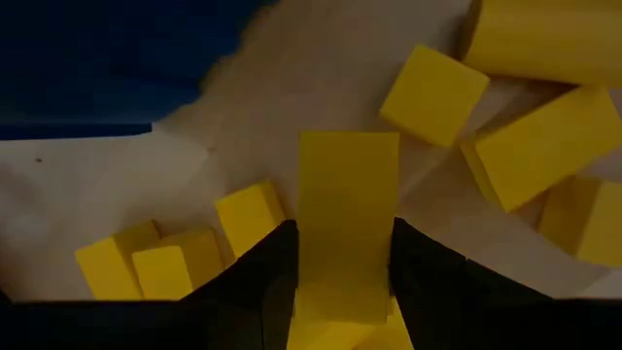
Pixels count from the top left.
### Is it accurate to tell a viewer of this photo that the yellow cube at 251,215 sits on the left side of the yellow block at 439,87?
yes

### Which object has less sideways clearance from the picture's right border, the yellow cube at 251,215 or the yellow block at 439,87?
the yellow block

